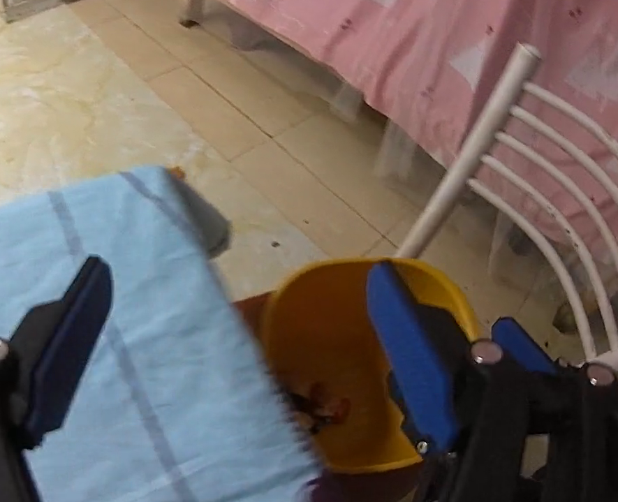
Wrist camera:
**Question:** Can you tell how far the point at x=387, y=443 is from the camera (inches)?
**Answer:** Around 19.9 in

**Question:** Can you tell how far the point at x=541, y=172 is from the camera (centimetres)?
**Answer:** Around 105.0 cm

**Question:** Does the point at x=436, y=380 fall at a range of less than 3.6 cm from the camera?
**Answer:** No

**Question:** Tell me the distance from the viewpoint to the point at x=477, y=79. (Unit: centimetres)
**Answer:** Around 103.2 cm

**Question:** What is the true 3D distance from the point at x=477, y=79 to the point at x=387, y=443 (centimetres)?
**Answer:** Around 93.4 cm

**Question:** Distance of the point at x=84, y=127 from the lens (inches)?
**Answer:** Around 49.1 in

